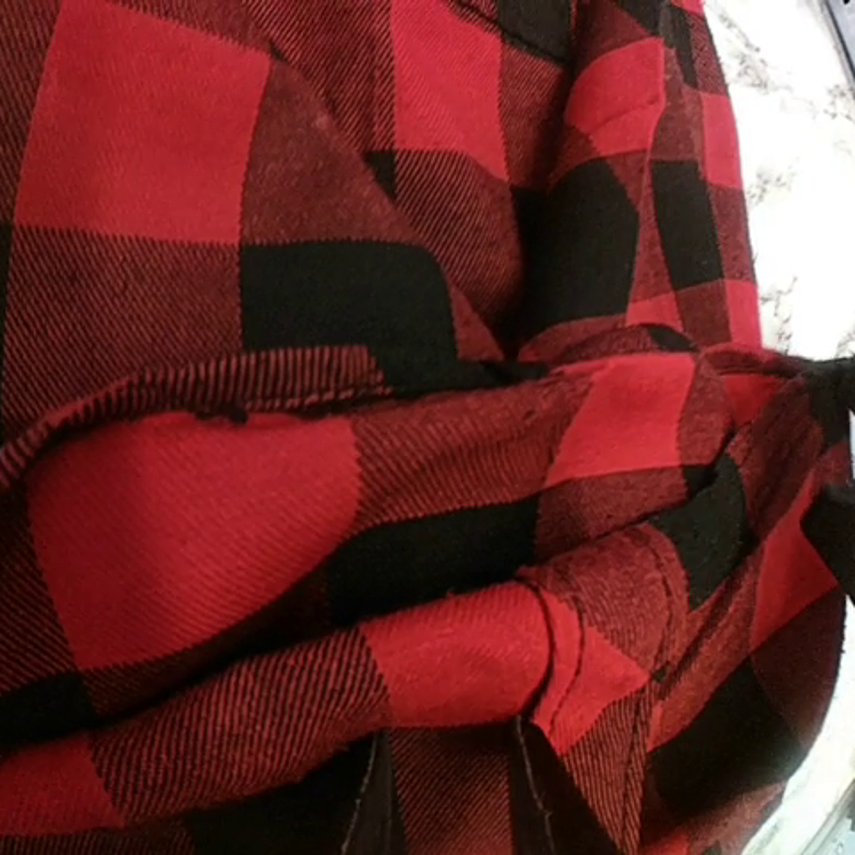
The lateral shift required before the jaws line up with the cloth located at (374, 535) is 1.1 centimetres to the left.
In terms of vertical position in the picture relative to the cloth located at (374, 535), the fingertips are further down.
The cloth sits 8.3 centimetres from the camera.
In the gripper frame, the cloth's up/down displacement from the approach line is 4.0 centimetres up.
